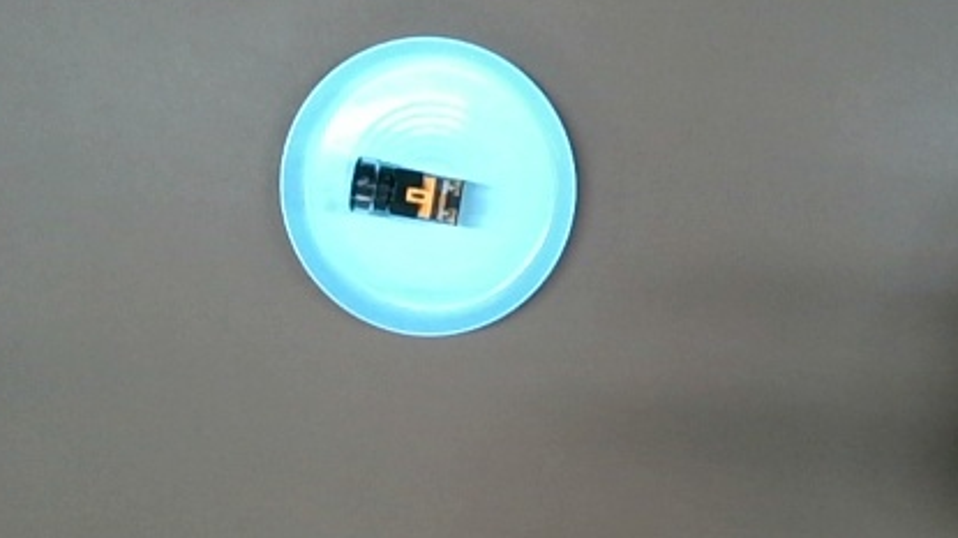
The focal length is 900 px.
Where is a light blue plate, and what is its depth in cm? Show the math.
Pixel: (428, 105)
Edges: (428, 38), (428, 335)
Apparent size = 335 − 38 = 297 px
Real size ≈ 18.6 cm
Distance from the camera = focal length × real size ÷ apparent size = 900 × 18.6 ÷ 297 = 56.4 cm
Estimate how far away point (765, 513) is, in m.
0.605
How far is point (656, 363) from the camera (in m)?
0.591
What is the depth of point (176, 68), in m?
0.570
